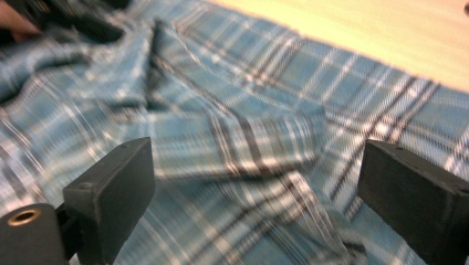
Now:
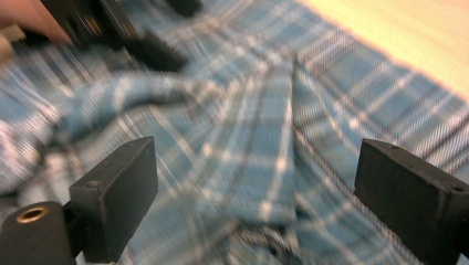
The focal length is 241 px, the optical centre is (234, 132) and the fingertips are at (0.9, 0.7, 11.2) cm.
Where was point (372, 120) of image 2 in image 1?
[228, 53]
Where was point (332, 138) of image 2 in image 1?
[192, 66]
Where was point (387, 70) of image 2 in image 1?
[236, 18]
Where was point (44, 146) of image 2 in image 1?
out of view
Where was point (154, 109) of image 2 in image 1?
[64, 68]
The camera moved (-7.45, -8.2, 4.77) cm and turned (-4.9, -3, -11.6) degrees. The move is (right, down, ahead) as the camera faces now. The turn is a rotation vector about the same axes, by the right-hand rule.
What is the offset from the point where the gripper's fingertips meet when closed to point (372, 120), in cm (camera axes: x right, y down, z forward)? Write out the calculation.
Match in image 1: (228, 53)
Lens distortion: small
Without the rotation = (228, 53) rotated by (4.9, 3, 11.6) degrees = (259, 31)
Shift in x = 259 - 372 = -113 px
Pixels from centre = 259 - 234 = 25 px
Depth = (focal length * move right - pixels from centre * move ahead) / shift = (241 * (-7.45) - 25 * 4.77) / (-113) = (-1795.45 - 119.25) / (-113) = -1914.7 / (-113) = 16.9 cm
Right of the camera = (x - centre x) * depth / focal length = (372 - 234) * 16.9 / 241 = 9.7 cm
Down from the camera = (y - centre y) * depth / focal length = (120 - 132) * 16.9 / 241 = -0.8 cm
Offset = (right, down, depth) - fingertips = (9.7, -0.8, 16.9) - (0.9, 0.7, 11.2) = (8.8, -1.5, 5.7) cm
Between the fingers? no
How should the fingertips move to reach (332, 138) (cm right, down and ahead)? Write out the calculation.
Match in image 1: (192, 66)
Lens distortion: small
Without the rotation = (192, 66) rotated by (4.9, 3, 11.6) degrees = (220, 38)
Shift in x = 220 - 332 = -112 px
Pixels from centre = 220 - 234 = -14 px
Depth = (focal length * move right - pixels from centre * move ahead) / shift = (241 * (-7.45) - (-14) * 4.77) / (-112) = (-1795.45 - (-66.78)) / (-112) = -1728.67 / (-112) = 15.4 cm
Right of the camera = (x - centre x) * depth / focal length = (332 - 234) * 15.4 / 241 = 6.3 cm
Down from the camera = (y - centre y) * depth / focal length = (138 - 132) * 15.4 / 241 = 0.4 cm
Offset = (right, down, depth) - fingertips = (6.3, 0.4, 15.4) - (0.9, 0.7, 11.2) = (5.4, -0.3, 4.2) cm
Between the fingers? no
